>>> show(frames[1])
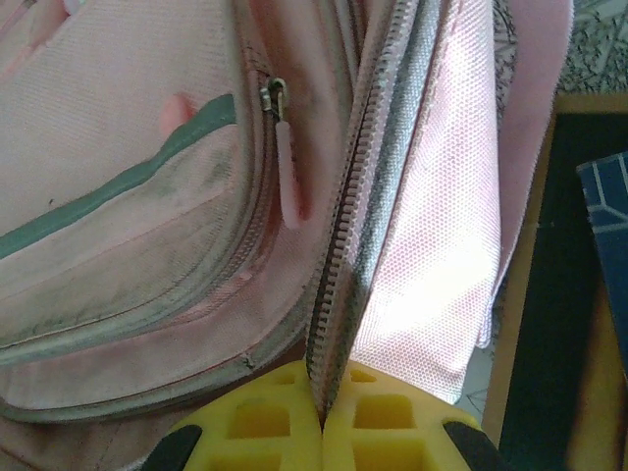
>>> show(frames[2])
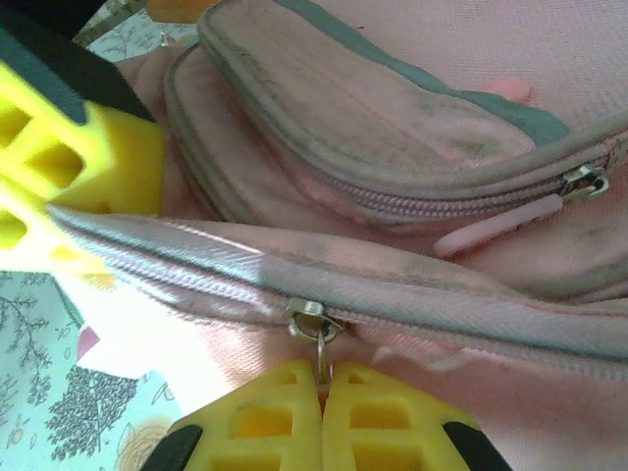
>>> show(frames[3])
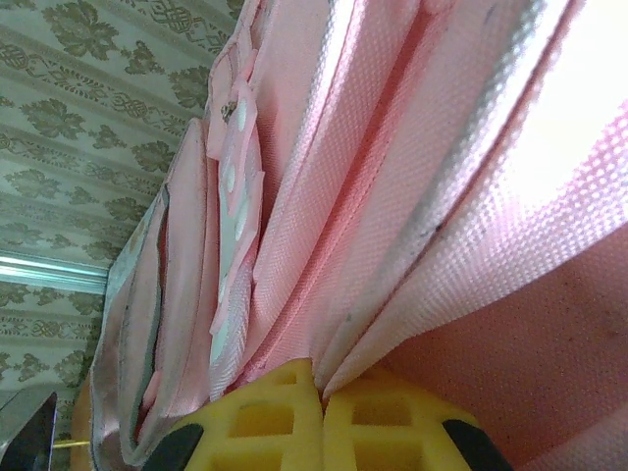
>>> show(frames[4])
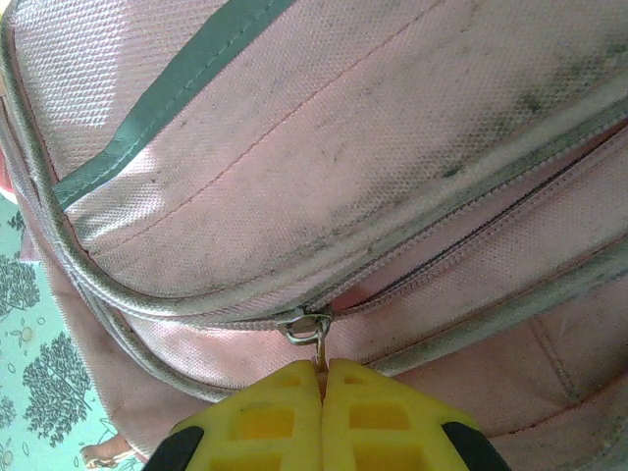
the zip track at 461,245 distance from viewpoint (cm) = 9
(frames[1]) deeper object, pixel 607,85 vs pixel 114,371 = pixel 114,371
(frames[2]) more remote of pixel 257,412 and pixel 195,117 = pixel 195,117
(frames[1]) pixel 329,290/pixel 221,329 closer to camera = pixel 329,290
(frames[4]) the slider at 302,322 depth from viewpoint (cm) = 9
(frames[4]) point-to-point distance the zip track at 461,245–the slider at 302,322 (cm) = 4
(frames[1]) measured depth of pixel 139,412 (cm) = 14
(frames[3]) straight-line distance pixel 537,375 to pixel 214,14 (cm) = 48
